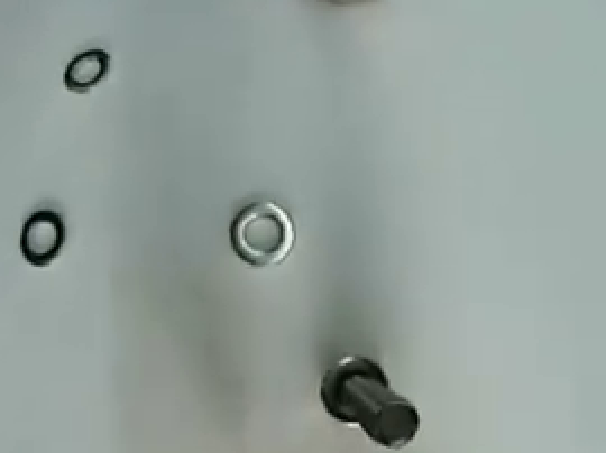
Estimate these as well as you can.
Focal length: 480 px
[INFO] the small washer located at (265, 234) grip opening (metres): 0.019
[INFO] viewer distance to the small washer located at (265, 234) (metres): 0.142
